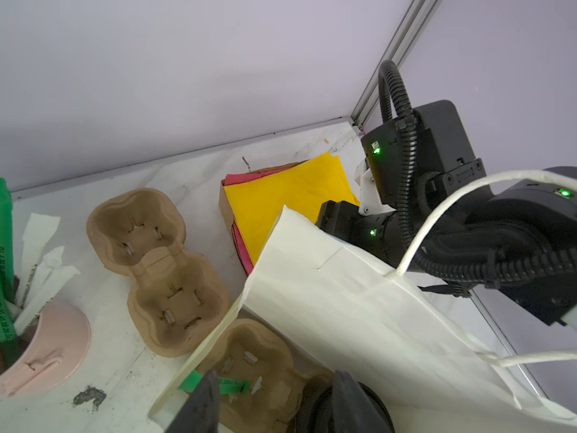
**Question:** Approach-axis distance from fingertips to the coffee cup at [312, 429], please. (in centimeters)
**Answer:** 8 cm.

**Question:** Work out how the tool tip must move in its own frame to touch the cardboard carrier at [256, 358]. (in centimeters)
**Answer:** 3 cm left / 21 cm down / 19 cm forward.

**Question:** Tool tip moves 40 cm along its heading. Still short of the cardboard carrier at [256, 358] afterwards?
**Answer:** No.

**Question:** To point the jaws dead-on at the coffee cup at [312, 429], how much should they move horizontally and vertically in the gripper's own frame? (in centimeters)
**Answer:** 3 cm right / 17 cm down.

